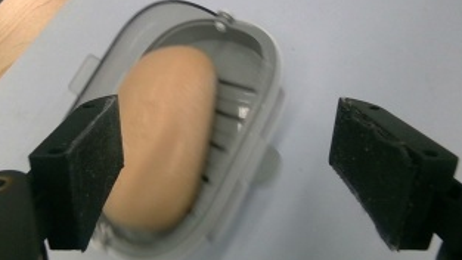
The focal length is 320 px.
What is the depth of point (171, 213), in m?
0.162
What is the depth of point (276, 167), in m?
0.193
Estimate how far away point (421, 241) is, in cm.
7.8
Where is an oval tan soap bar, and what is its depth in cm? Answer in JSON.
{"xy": [166, 95], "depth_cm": 16.9}
